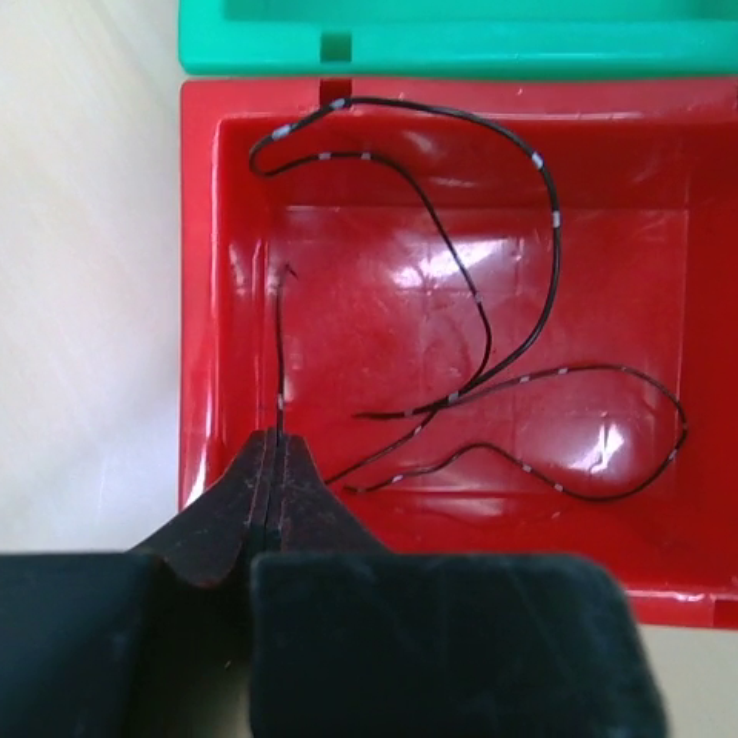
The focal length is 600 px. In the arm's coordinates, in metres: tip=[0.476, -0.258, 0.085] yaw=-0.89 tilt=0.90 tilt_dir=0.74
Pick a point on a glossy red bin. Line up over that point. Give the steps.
Glossy red bin: pixel (672, 169)
Going straight down, the gripper lands at: (297, 426)
Error right in the image ≈ 0.105 m
Error up in the image ≈ 0.073 m
Image right, in the arm's axes = (cos(yaw), sin(yaw)) = (cos(-0.89), sin(-0.89)) = (0.629, -0.777)
Image up, in the arm's axes = (-sin(yaw), cos(yaw)) = (0.777, 0.629)
Move = error right * image right + error up * image up = 0.105 * (0.629, -0.777) + 0.073 * (0.777, 0.629) = (0.123, -0.036) m
Goal = tip + move = (0.476, -0.258) + (0.123, -0.036) = (0.599, -0.294) m
Distance to move = sqrt(0.123^2 + (-0.036)^2) = 0.128 m
Lined up already (within 0.02 m)? 0.128 >= 0.02, so no
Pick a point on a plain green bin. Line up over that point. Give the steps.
Plain green bin: pixel (505, 39)
Going straight down, the gripper lands at: (297, 426)
Error right in the image ≈ 0.052 m
Error up in the image ≈ 0.091 m
Image right, in the arm's axes = (cos(yaw), sin(yaw)) = (cos(-0.89), sin(-0.89)) = (0.629, -0.777)
Image up, in the arm's axes = (-sin(yaw), cos(yaw)) = (0.777, 0.629)
Move = error right * image right + error up * image up = 0.052 * (0.629, -0.777) + 0.091 * (0.777, 0.629) = (0.103, 0.017) m
Goal = tip + move = (0.476, -0.258) + (0.103, 0.017) = (0.579, -0.241) m
Distance to move = sqrt(0.103^2 + 0.017^2) = 0.104 m
Lined up already (within 0.02 m)? 0.104 >= 0.02, so no
